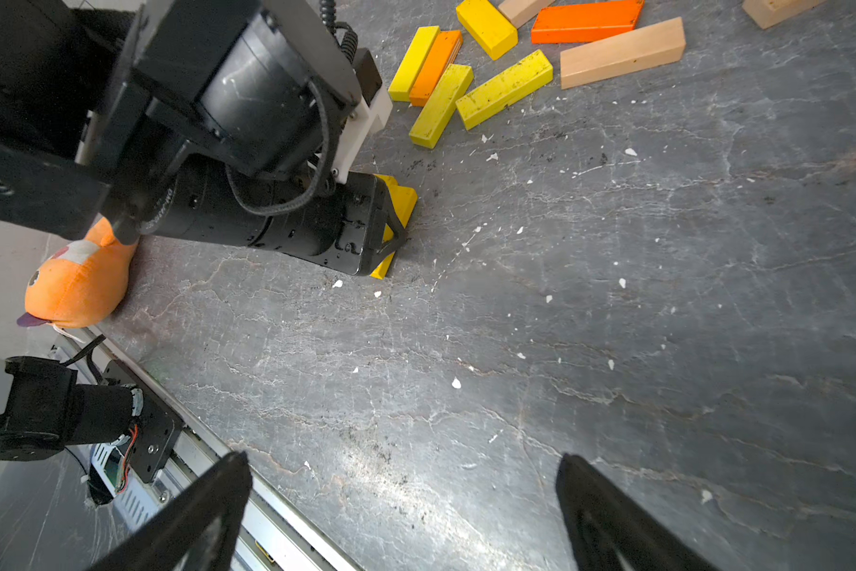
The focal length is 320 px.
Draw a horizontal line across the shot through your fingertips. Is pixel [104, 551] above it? no
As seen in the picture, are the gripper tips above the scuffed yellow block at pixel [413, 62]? no
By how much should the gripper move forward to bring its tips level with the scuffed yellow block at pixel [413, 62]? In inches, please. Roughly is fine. 15 in
